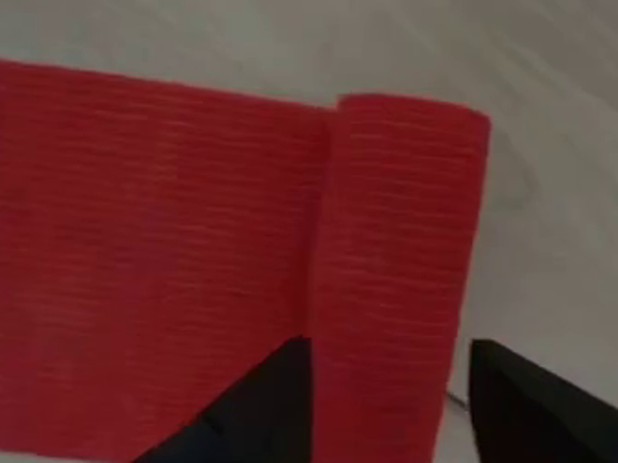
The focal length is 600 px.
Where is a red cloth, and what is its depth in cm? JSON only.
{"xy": [50, 238], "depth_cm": 15.4}
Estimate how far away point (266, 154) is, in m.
0.155
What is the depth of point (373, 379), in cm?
13.2
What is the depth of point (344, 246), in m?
0.131
